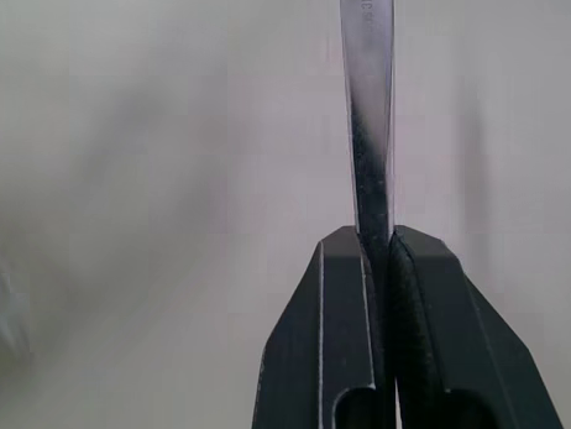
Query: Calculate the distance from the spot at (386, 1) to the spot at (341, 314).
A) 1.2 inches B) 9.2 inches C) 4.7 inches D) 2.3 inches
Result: D)
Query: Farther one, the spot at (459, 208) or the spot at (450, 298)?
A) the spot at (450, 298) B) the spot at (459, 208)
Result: B)
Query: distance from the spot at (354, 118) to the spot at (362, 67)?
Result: 0.4 inches
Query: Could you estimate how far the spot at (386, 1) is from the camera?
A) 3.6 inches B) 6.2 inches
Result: A)
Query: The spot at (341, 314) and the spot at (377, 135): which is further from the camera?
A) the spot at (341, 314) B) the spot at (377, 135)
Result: B)
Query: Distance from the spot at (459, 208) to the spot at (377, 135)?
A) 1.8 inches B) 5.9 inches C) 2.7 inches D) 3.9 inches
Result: D)
